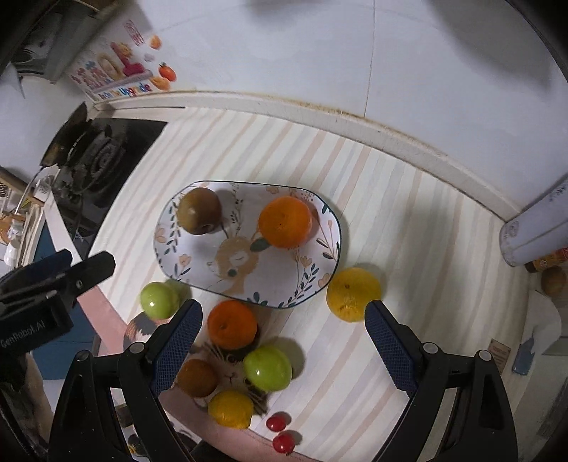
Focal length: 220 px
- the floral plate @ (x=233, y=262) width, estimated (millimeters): 160
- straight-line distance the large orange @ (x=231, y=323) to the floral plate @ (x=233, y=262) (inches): 3.5
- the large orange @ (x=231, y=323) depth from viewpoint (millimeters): 235
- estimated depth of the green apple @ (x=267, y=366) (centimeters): 21.5
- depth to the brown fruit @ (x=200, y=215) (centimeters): 26.6
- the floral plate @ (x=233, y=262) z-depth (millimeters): 297
